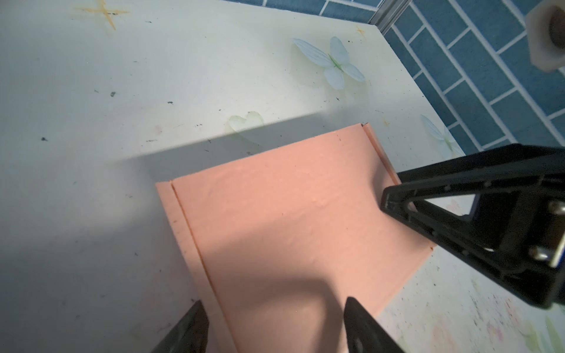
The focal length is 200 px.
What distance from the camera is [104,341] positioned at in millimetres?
94

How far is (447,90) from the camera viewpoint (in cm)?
40.5

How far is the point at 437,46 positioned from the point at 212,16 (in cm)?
44.6

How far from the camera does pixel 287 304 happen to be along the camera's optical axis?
90mm

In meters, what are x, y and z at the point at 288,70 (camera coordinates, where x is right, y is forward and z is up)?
(0.016, 0.230, 0.133)

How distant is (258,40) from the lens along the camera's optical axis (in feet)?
0.739

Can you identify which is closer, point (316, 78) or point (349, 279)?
point (349, 279)

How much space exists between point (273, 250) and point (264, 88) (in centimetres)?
16.4

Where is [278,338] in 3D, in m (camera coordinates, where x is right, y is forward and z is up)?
(0.002, 0.084, -0.058)

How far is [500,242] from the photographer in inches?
4.20

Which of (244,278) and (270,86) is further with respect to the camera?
(270,86)

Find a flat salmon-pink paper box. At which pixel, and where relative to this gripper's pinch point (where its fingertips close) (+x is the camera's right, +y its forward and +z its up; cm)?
[290,220], offset (0.9, 1.0, 3.7)

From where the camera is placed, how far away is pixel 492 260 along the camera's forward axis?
0.102 meters

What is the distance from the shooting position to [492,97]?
361 mm

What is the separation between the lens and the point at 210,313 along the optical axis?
0.255 ft

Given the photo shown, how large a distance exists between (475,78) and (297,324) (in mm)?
526

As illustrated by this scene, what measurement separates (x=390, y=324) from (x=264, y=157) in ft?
0.543
